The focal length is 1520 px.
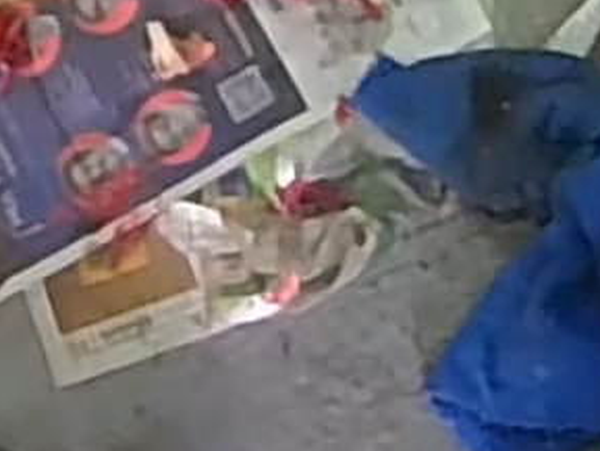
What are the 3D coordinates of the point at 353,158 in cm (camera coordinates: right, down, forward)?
(3.2, -4.0, 90.9)

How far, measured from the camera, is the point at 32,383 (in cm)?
89.2

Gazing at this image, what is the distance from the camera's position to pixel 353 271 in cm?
89.9

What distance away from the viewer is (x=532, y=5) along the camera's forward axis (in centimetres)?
91.8

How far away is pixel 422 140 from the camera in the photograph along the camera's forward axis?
0.89 metres

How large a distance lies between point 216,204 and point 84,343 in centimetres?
11.2

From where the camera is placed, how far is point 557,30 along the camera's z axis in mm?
918

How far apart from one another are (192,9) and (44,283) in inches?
7.22

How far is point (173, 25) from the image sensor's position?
0.90 m

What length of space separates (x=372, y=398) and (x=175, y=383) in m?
0.12

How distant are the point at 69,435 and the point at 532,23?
36.7 cm

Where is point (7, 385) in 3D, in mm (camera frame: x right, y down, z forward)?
(-169, 92, 891)

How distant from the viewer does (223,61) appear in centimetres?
90.7

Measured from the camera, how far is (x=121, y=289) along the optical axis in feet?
2.96

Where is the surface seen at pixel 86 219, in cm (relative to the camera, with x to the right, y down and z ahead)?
(-12.6, -0.4, 90.3)

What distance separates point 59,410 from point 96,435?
2.6 centimetres

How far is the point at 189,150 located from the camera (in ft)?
2.97

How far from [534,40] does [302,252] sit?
0.19 metres
